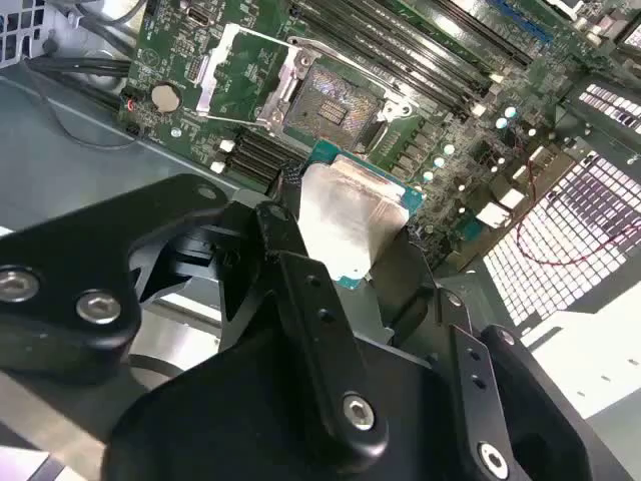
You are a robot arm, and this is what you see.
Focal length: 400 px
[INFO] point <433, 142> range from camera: 12.2 inches.
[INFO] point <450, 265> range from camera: 13.8 inches.
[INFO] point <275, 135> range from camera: 12.1 inches.
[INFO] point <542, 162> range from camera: 11.9 inches.
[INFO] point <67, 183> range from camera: 9.4 inches.
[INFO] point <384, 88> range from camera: 11.3 inches.
